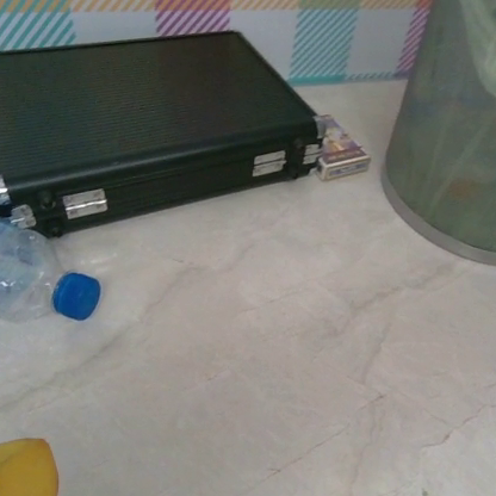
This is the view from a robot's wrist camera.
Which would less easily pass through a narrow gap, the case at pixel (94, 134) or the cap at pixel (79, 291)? the case
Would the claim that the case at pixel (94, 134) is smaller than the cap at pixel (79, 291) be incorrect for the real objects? yes
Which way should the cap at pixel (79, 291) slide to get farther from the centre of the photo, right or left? left
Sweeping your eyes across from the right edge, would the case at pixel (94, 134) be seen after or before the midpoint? after
